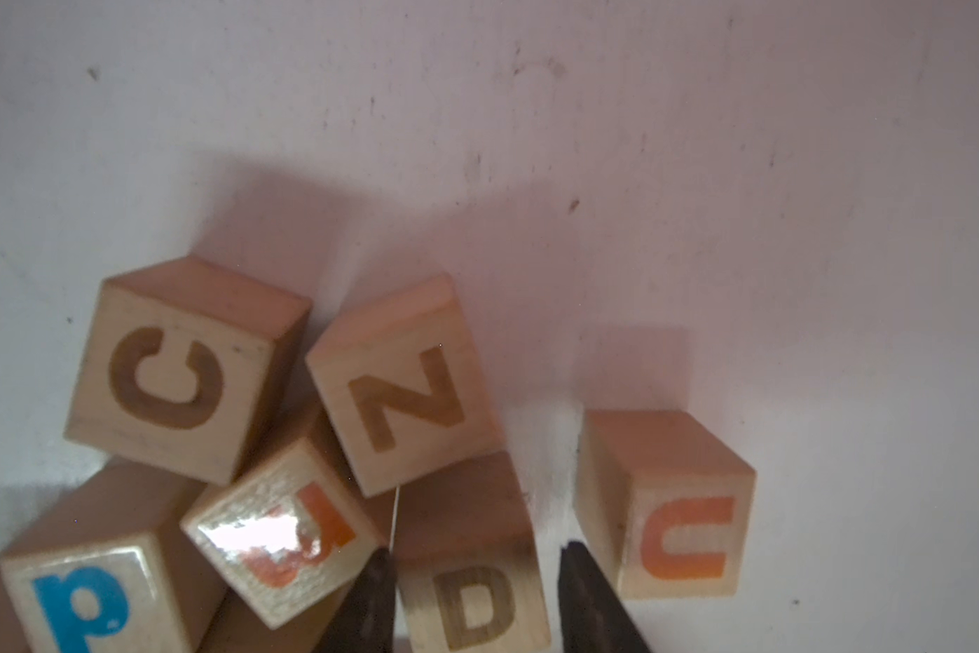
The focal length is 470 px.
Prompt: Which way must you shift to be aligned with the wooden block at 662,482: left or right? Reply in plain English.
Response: For the wooden block at 662,482, it's right.

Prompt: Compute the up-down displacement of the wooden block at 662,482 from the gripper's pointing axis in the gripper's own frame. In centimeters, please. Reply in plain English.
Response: 1.2 cm up.

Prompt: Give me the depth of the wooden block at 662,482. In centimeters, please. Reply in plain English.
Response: The wooden block at 662,482 sits about 9.9 cm away.

